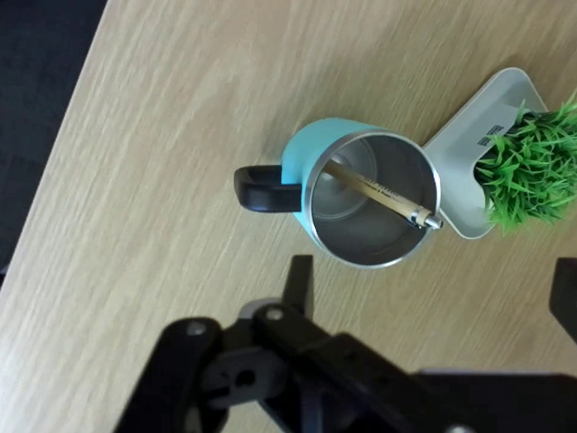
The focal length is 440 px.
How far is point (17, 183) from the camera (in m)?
1.039
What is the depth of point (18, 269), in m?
0.318
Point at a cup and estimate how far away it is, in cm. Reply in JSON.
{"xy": [351, 226], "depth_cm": 33.0}
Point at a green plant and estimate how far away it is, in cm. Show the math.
Position in the image: (534, 173)
Edges: (529, 112), (563, 216)
Apparent size = √((563 - 529)² + (216 - 112)²) = 109 px
Real size ≈ 8.8 cm
Depth = focal length × real size / apparent size = 440 × 8.8 / 109 = 35.5 cm
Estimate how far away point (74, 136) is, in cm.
30.5
